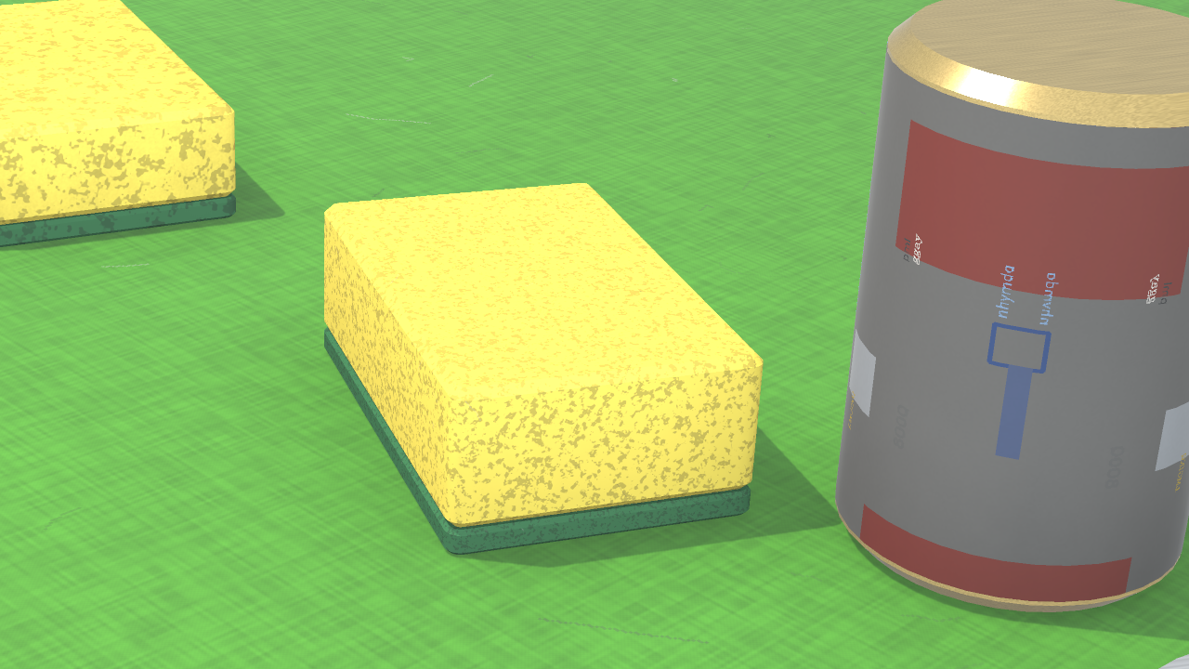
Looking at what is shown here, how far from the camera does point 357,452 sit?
485 millimetres

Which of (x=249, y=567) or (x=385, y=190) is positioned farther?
(x=385, y=190)

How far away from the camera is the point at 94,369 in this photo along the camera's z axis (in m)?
0.516

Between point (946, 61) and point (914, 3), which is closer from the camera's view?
point (946, 61)

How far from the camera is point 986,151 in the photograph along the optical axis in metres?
0.401

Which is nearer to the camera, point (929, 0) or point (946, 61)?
point (946, 61)

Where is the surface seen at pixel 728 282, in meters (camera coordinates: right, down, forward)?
(0.036, -0.014, 0.585)

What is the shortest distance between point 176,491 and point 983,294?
0.579 ft

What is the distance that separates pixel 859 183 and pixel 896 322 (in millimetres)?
235

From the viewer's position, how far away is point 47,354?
0.522 meters

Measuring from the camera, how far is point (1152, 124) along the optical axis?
392 mm

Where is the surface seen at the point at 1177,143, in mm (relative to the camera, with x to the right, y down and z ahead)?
(106, -35, 395)

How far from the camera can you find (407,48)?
756mm

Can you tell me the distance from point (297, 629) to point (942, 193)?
0.488 feet

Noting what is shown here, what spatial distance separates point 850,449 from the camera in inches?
17.86

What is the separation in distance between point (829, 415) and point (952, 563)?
0.086 meters

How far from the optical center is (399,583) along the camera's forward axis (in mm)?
436
